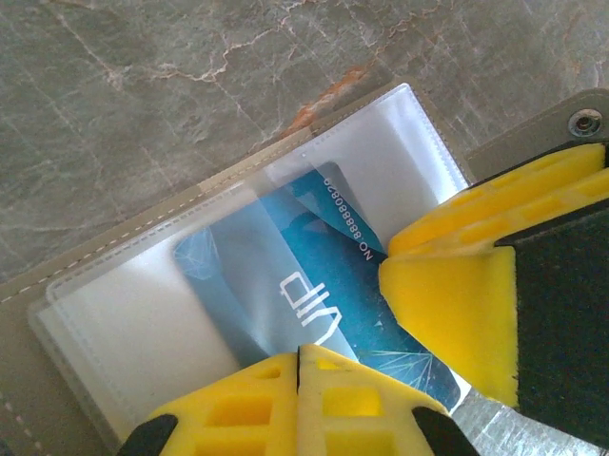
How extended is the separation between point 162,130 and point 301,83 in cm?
5.2

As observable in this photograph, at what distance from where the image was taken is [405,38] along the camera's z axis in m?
0.16

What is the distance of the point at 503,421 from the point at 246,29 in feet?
0.55

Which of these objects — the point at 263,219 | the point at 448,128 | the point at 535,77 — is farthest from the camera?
the point at 535,77

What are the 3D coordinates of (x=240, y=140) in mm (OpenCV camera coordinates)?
(-18, -26, 111)

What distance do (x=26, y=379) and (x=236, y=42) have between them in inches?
4.16

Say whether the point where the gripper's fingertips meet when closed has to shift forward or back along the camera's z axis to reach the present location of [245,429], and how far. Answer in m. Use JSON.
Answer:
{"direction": "back", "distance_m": 0.034}

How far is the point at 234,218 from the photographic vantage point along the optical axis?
3.88 inches

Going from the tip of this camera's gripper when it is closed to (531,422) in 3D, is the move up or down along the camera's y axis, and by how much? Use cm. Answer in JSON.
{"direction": "down", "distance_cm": 4.1}

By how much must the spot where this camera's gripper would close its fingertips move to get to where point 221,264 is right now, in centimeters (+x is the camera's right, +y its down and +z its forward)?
(-2.1, -2.6, 0.0)

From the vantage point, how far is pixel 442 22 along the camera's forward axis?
178 mm

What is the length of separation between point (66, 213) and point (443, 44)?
0.17m

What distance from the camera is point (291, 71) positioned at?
0.13 meters

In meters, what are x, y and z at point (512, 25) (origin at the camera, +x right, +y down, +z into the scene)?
(0.122, -0.117, 0.212)

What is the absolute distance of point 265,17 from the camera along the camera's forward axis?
126 mm

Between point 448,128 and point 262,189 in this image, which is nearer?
point 262,189

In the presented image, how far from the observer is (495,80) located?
0.19 metres

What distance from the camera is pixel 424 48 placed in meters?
0.17

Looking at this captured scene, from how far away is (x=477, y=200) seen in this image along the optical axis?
106 millimetres

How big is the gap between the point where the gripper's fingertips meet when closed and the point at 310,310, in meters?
0.01

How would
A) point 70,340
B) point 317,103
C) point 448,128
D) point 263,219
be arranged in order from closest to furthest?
point 70,340
point 263,219
point 317,103
point 448,128

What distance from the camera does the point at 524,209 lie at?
8.1cm

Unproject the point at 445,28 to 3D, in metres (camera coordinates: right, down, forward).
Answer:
(0.070, -0.096, 0.178)

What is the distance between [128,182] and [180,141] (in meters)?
0.02

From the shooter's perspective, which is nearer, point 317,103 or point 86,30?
point 86,30

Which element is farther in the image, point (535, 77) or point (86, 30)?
point (535, 77)

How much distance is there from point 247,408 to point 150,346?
0.092 feet
